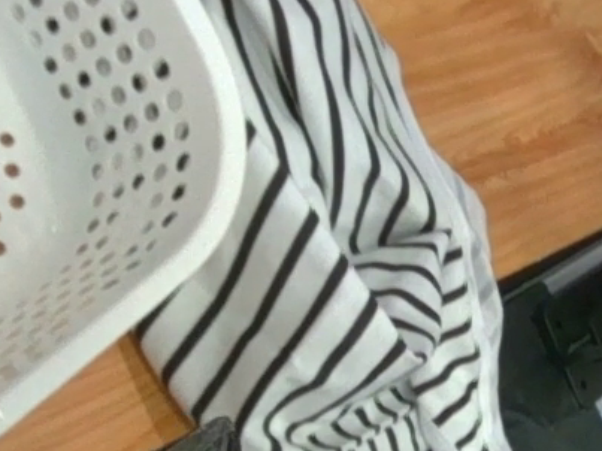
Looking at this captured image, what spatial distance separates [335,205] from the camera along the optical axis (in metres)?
0.442

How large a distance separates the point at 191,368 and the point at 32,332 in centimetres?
8.6

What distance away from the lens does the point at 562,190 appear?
631 millimetres

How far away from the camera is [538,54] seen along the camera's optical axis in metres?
0.655

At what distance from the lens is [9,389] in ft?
0.917

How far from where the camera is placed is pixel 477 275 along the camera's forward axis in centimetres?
49.8

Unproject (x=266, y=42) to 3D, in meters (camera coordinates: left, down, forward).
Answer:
(0.013, -0.077, 0.429)

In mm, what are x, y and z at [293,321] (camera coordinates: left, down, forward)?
(2, 38, 381)

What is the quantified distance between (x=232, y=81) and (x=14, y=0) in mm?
95

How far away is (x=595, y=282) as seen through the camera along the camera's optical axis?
601 mm

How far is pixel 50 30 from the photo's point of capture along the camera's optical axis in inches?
15.44

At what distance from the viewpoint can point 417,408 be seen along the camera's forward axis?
47.2 centimetres

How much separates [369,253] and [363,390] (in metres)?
0.093

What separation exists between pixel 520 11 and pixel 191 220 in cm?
39.1

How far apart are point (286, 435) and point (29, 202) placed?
5.40 inches

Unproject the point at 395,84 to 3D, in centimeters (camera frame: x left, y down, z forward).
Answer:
(-4.9, -7.0, 49.3)

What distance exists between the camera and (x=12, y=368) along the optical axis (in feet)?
0.973
